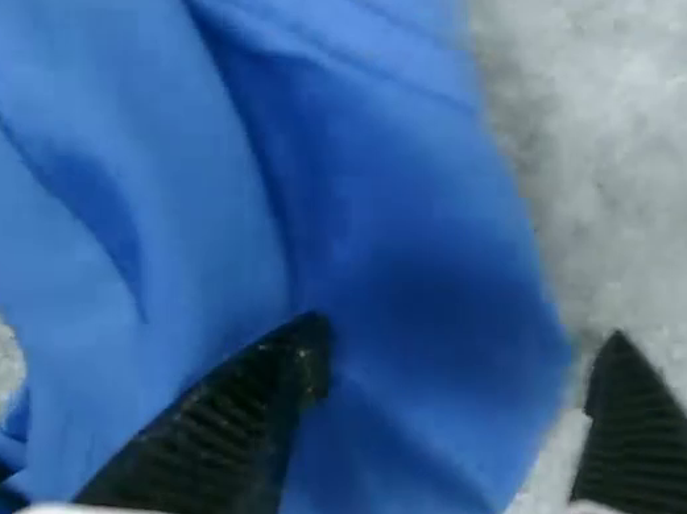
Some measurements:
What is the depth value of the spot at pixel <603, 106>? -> About 10.4 centimeters.
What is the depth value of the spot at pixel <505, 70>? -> About 10.2 centimeters.
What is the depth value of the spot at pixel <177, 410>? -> About 10.0 centimeters.
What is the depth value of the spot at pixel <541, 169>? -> About 11.2 centimeters.
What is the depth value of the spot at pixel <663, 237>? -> About 11.8 centimeters.
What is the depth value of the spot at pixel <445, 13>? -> About 9.8 centimeters.
